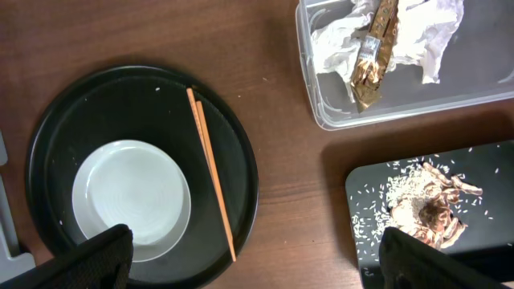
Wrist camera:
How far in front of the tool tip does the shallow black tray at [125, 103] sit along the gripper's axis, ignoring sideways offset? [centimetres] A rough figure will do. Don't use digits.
Thirty-two centimetres
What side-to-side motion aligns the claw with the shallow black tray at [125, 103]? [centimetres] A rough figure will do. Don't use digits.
Left twenty centimetres
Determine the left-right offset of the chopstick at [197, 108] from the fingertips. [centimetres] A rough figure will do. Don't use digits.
Left nine centimetres
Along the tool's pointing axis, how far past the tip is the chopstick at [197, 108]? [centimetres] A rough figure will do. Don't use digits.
Thirty centimetres
